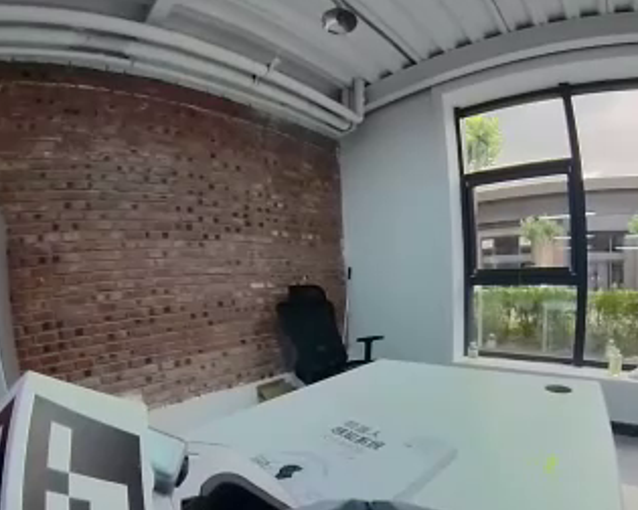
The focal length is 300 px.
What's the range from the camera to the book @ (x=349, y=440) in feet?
1.2 feet.

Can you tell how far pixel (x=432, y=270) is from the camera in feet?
8.1 feet.

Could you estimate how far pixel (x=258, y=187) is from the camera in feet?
8.4 feet.

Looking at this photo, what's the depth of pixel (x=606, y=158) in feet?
5.8 feet.

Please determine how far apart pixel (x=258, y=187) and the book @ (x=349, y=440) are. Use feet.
7.8 feet.

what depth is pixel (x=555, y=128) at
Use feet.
6.7 feet.

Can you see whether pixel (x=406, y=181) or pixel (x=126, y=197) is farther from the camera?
Pixel (x=406, y=181).

